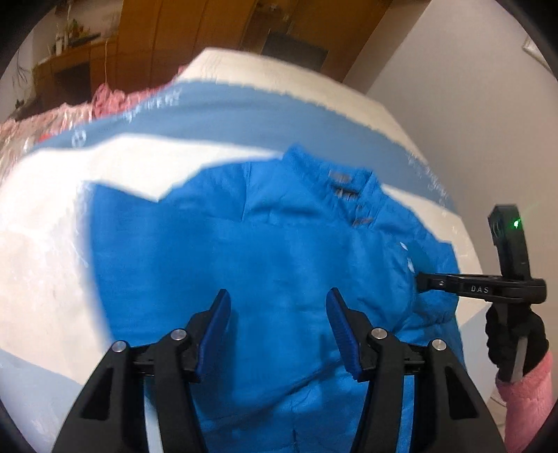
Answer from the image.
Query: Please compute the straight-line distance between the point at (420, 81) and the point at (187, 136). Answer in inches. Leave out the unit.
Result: 70.0
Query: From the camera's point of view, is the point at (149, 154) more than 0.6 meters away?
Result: No.
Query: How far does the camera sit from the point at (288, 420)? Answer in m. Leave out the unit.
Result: 0.133
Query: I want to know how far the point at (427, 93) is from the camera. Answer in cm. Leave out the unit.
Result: 100.6
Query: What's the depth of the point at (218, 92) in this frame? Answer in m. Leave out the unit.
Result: 0.394
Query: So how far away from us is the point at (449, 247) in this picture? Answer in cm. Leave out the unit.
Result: 35.5
